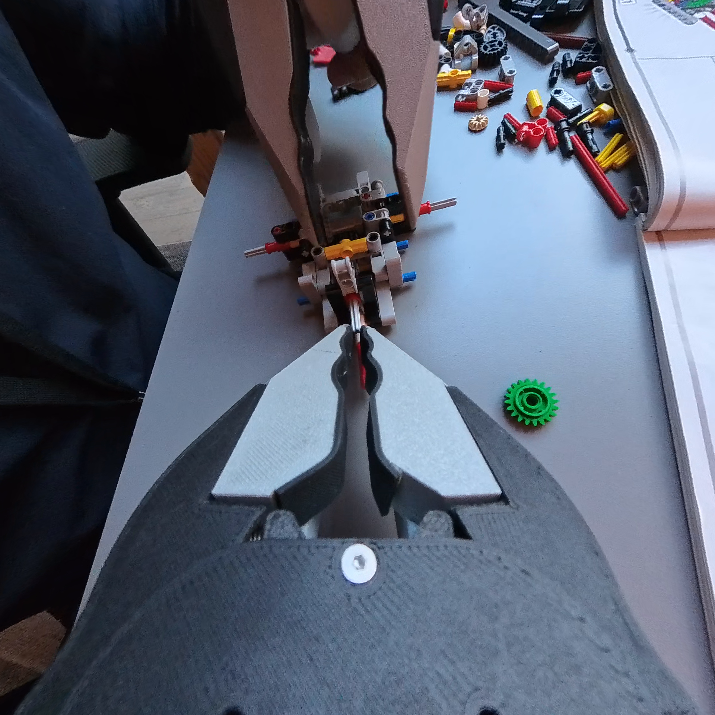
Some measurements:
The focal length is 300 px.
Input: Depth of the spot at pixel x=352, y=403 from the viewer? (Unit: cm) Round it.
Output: Approximately 16 centimetres.
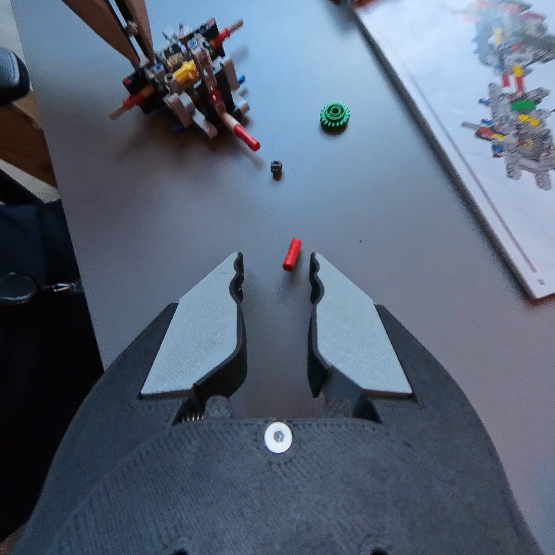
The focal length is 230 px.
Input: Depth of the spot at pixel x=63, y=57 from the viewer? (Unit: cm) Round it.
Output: Approximately 23 centimetres.
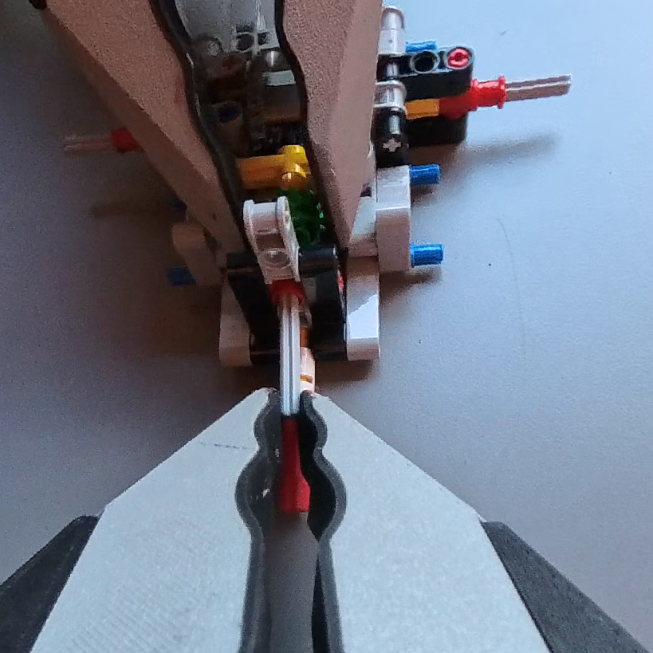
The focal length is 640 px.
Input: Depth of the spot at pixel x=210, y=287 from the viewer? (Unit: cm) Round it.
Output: Approximately 18 centimetres.
